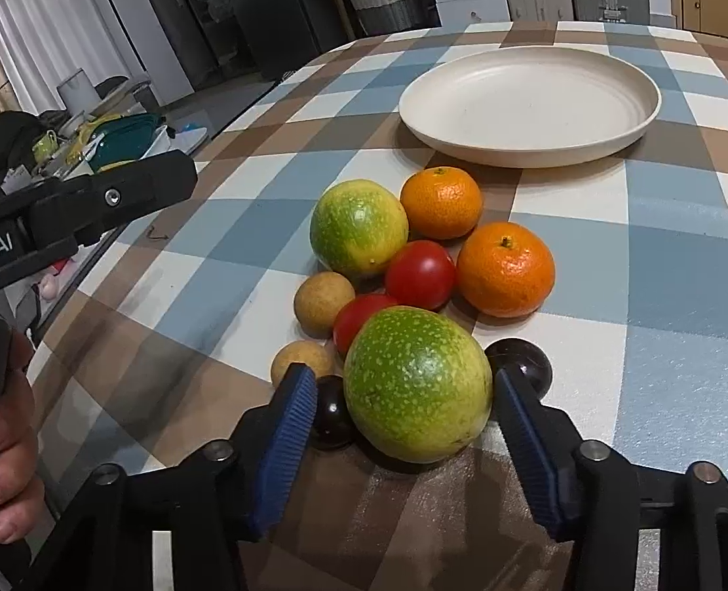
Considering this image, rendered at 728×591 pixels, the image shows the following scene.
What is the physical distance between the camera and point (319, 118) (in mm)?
382

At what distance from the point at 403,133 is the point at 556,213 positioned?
15.6 cm

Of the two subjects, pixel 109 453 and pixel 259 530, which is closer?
pixel 259 530

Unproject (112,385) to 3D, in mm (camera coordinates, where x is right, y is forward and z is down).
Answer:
(-169, 225, 61)

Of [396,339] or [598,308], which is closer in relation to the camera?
[396,339]

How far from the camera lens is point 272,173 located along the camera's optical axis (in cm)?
32.9

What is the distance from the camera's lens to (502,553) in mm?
107

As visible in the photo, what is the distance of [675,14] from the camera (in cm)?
134.9

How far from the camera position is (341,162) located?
0.30m

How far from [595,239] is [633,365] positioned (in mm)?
72

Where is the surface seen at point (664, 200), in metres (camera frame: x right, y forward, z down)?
(0.165, 0.173, -0.051)

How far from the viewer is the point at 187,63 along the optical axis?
2.65 meters

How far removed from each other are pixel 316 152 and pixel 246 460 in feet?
0.96

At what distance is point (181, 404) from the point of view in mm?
195

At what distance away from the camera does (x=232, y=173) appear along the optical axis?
362 millimetres

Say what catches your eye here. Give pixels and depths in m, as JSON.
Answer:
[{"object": "plate", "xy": [528, 109], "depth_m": 0.267}]

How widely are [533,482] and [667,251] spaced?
14.9 cm

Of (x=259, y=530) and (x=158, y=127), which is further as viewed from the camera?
(x=158, y=127)
